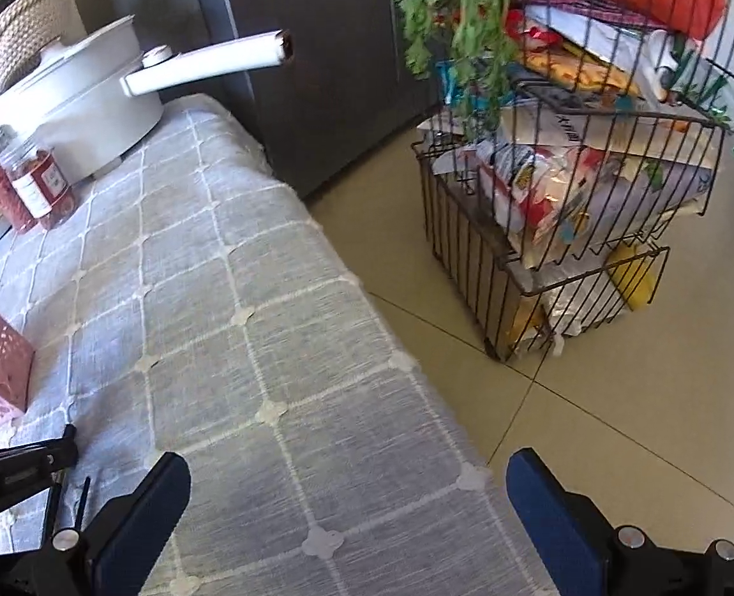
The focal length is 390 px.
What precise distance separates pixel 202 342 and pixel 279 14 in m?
0.563

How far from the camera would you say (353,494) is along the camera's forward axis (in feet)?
0.530

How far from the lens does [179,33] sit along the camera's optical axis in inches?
20.07

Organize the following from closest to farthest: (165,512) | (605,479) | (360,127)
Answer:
(165,512) < (605,479) < (360,127)

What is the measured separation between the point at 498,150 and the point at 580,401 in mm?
388

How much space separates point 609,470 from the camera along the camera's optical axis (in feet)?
1.463

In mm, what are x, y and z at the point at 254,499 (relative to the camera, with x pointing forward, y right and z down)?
(163, -53, 95)

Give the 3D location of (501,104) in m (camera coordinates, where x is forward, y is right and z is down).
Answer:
(0.255, 0.100, -0.146)

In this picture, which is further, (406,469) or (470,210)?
(470,210)

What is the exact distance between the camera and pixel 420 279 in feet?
2.208

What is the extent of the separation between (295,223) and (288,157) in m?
0.453

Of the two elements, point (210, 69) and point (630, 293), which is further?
point (630, 293)

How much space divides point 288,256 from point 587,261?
312 millimetres

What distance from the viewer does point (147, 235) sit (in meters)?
0.314

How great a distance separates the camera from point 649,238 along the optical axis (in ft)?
1.275

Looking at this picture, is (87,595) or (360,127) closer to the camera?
(87,595)

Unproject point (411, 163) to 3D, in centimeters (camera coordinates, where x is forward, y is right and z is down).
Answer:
(90.3, 10.9, -32.6)

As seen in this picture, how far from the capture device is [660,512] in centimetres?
39.1

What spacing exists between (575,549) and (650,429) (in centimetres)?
58.1

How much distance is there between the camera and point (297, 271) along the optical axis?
257mm

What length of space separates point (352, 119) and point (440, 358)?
53.6 cm

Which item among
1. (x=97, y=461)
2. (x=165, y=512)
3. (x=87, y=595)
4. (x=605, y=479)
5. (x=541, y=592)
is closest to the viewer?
(x=87, y=595)

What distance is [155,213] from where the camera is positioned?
333 mm
